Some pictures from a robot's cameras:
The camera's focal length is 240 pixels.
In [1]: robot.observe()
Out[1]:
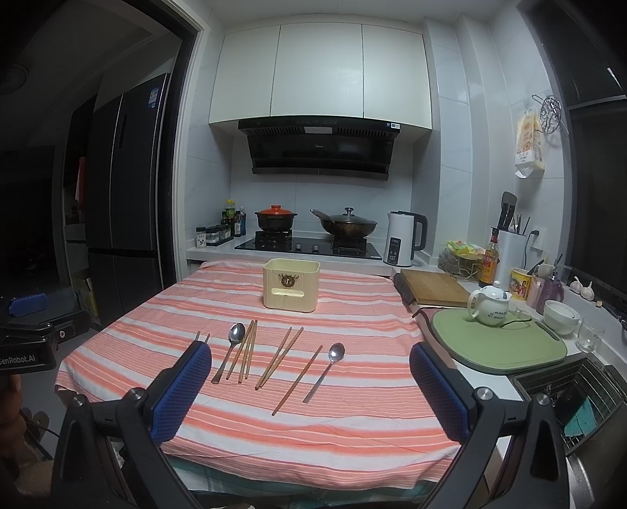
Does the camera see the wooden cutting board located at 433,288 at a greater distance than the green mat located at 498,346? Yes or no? yes
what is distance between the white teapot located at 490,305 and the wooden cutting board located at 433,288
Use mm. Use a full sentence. Between the white teapot located at 490,305 and the wooden cutting board located at 433,288, the distance is 270 mm.
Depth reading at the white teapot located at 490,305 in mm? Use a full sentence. The image puts the white teapot located at 490,305 at a depth of 464 mm.
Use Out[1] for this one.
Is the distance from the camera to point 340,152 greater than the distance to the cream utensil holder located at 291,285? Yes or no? yes
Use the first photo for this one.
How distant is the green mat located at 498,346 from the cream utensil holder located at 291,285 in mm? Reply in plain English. Straight-line distance, the cream utensil holder located at 291,285 to the green mat located at 498,346: 572 mm.
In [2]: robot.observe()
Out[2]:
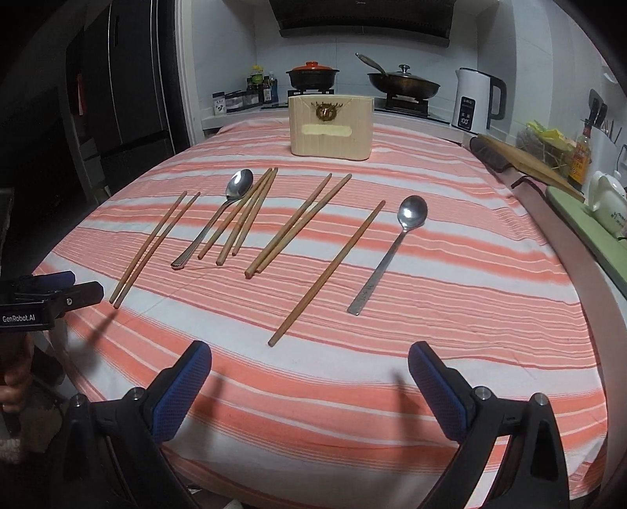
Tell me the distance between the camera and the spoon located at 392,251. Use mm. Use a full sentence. Looking through the camera, the spoon located at 392,251 is about 224 mm away.
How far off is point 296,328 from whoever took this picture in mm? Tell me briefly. The camera is separated from point 296,328 by 164 mm.
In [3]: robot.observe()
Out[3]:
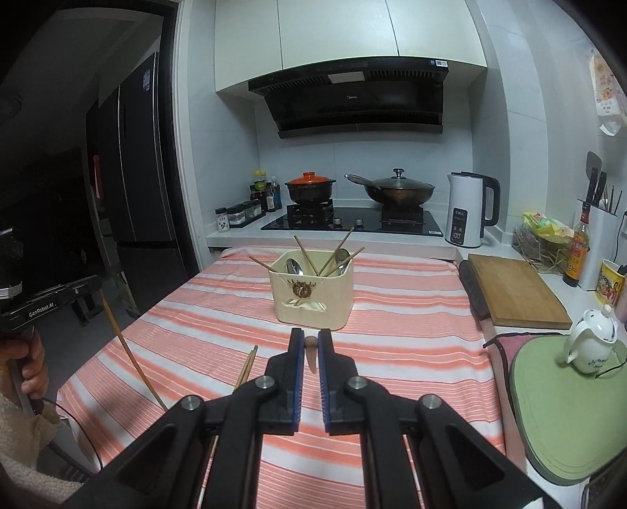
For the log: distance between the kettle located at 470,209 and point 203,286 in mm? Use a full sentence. distance from the kettle located at 470,209 to point 203,286 is roughly 892 mm
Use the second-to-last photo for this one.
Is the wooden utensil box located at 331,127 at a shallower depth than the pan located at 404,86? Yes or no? yes
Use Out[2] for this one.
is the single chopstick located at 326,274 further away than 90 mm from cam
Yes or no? yes
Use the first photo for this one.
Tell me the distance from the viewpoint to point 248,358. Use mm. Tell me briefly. Along the camera's viewing axis, point 248,358 is 481 mm out.
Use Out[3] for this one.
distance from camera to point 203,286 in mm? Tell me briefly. Measured from the camera, point 203,286 is 719 mm away.
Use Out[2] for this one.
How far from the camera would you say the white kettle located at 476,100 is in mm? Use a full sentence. The range from the camera to the white kettle located at 476,100 is 492 mm.
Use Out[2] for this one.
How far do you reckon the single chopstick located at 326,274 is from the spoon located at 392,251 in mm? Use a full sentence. As the crow flies, the single chopstick located at 326,274 to the spoon located at 392,251 is 74 mm.
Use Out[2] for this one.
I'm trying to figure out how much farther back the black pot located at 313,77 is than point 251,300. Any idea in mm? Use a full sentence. Seen from the camera, the black pot located at 313,77 lies further off than point 251,300 by about 617 mm.
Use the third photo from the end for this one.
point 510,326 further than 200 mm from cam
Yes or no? yes
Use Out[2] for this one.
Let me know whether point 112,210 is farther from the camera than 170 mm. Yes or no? yes
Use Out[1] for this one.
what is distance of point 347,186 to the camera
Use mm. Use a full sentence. By my estimate, point 347,186 is 1532 mm from the camera.
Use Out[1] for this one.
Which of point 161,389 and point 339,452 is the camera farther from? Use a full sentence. In terms of distance to the camera, between point 161,389 and point 339,452 the larger belongs to point 339,452.
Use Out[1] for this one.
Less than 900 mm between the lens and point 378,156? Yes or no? no
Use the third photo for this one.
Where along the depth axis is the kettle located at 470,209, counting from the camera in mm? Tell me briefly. The kettle located at 470,209 sits 627 mm from the camera.
